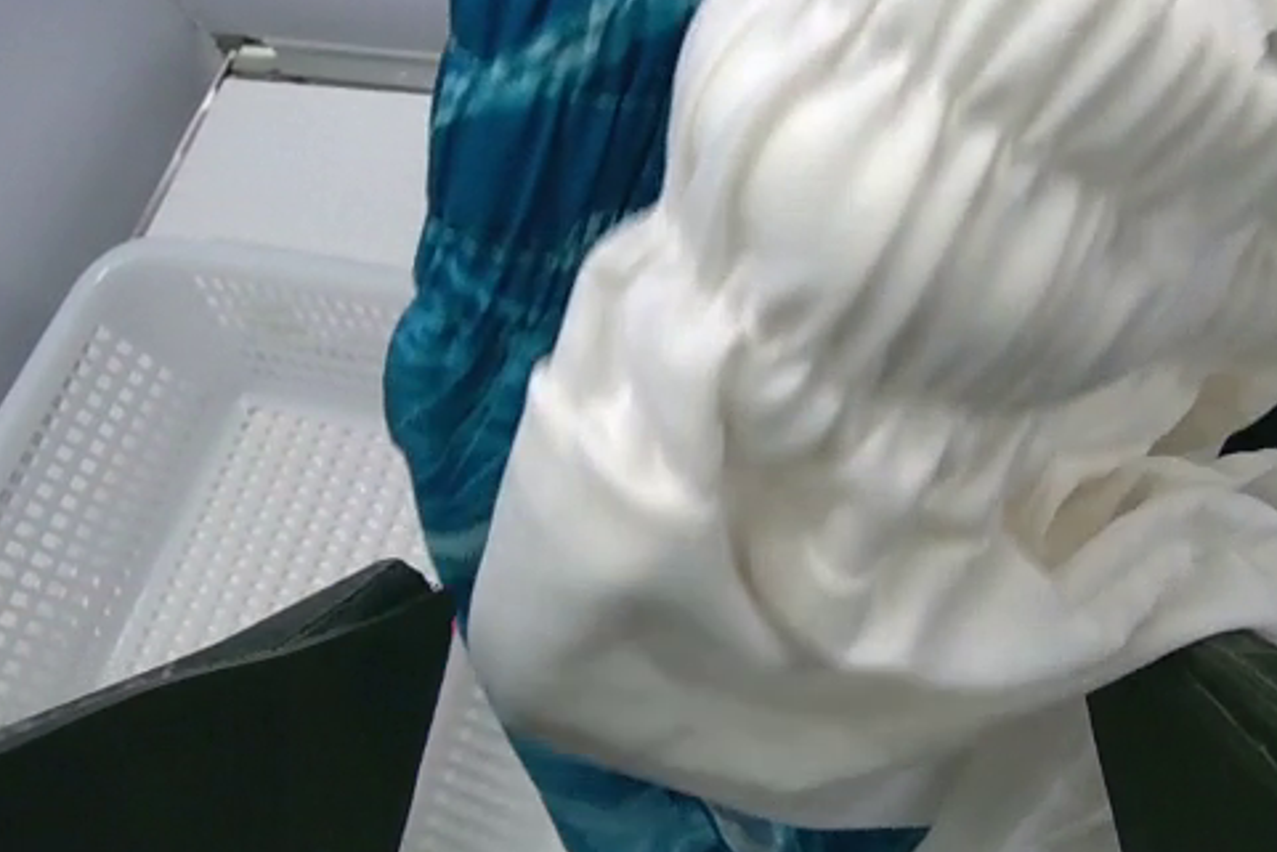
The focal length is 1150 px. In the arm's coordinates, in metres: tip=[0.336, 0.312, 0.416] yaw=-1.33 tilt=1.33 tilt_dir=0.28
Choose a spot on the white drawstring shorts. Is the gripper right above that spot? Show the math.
White drawstring shorts: pixel (935, 298)
Spot straight below the gripper: (758, 591)
Offset right in the image ~ 0.023 m
Offset up in the image ~ -0.004 m
Image right, in the arm's axes = (cos(yaw), sin(yaw)) = (cos(-1.33), sin(-1.33)) = (0.238, -0.971)
Image up, in the arm's axes = (-sin(yaw), cos(yaw)) = (0.971, 0.238)
Move = offset right * image right + offset up * image up = 0.023 * (0.238, -0.971) + (-0.004) * (0.971, 0.238) = (0.002, -0.023) m
Target = tip + move = (0.336, 0.312) + (0.002, -0.023) = (0.338, 0.289) m
Distance to move = sqrt(0.002**2 + (-0.023)**2) = 0.023 m
Lined up (within 0.02 m)? 0.023 >= 0.02, so no
